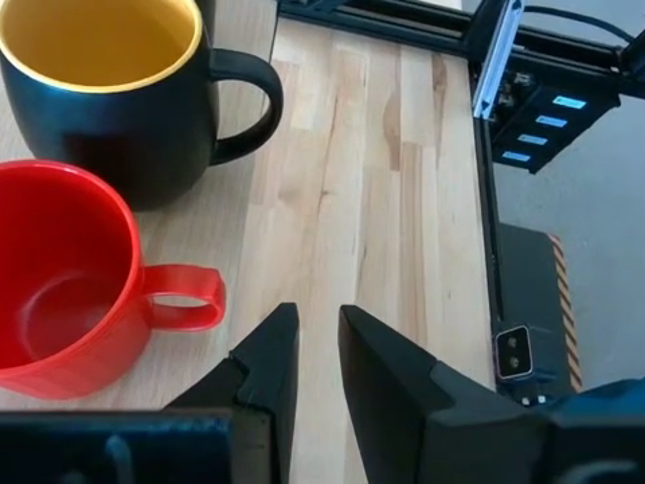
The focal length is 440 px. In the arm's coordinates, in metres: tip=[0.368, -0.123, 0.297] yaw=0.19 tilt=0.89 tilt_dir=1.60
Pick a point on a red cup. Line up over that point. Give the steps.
Red cup: pixel (8, 283)
Going straight down, the gripper lands at: (224, 445)
Gap right in the image ≈ -0.125 m
Gap up in the image ≈ 0.054 m
Image right, in the arm's axes = (cos(yaw), sin(yaw)) = (cos(0.19), sin(0.19)) = (0.982, 0.189)
Image up, in the arm's axes = (-sin(yaw), cos(yaw)) = (-0.189, 0.982)
Move = gap right * image right + gap up * image up = -0.125 * (0.982, 0.189) + 0.054 * (-0.189, 0.982) = (-0.133, 0.029) m
New position = tip + move = (0.368, -0.123) + (-0.133, 0.029) = (0.235, -0.094) m
Distance to move = sqrt((-0.133)^2 + 0.029^2) = 0.136 m
Lined up to begin with (within 0.02 m)? 0.136 >= 0.02, so no
